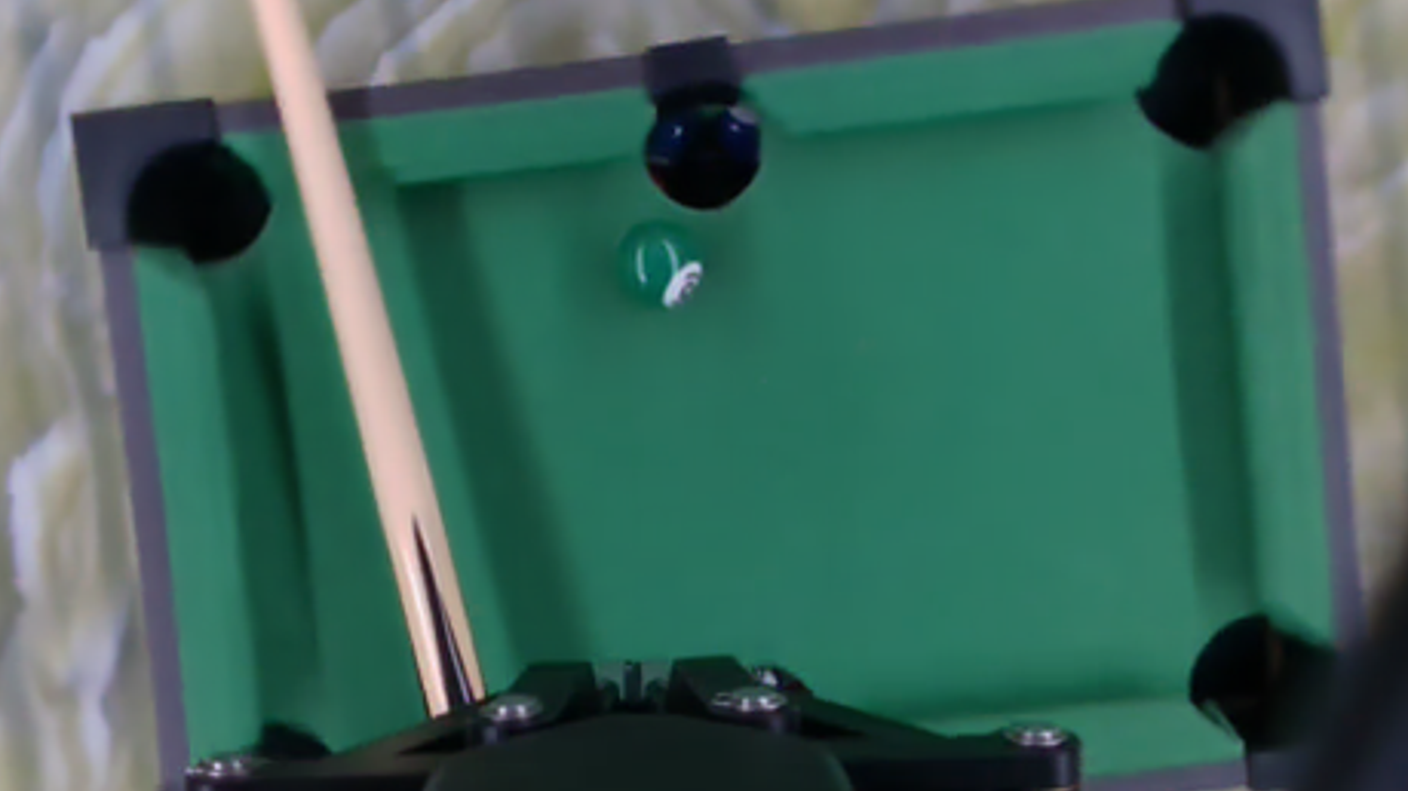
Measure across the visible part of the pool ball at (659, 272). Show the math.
Physical size: about 2.5 cm
Edges: (638, 224), (675, 305)
Size in pixels = sqrt((675 - 638)^2 + (305 - 224)^2) = 89 px
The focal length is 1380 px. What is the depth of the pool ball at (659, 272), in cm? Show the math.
Depth = focal length * physical size / size in pixels = 1380 * 2.5 / 89 = 38.8 cm
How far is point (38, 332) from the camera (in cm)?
46.0
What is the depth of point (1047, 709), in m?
0.401
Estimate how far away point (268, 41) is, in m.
0.382
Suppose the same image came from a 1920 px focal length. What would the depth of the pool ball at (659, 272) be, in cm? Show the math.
Depth = focal length * physical size / size in pixels = 1920 * 2.5 / 89 = 53.9 cm
